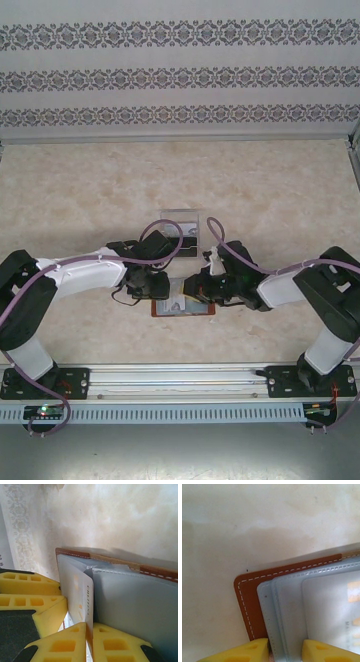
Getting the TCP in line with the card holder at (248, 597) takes 2 cm left and 3 cm up.
